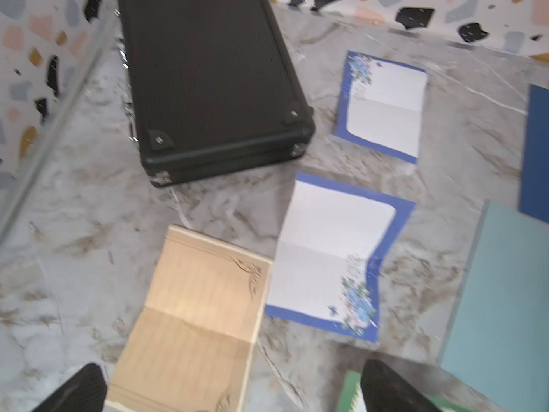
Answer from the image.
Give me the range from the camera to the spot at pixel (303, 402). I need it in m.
That's 0.267 m.
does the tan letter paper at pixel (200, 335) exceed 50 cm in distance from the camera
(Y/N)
N.
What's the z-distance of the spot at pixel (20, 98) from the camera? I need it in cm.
The depth is 34.0 cm.
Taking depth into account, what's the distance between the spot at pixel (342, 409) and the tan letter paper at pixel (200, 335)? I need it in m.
approx 0.161 m
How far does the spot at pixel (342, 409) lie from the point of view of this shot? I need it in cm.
It's roughly 26.8 cm from the lens.
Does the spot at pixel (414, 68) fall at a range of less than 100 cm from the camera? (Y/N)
Y.
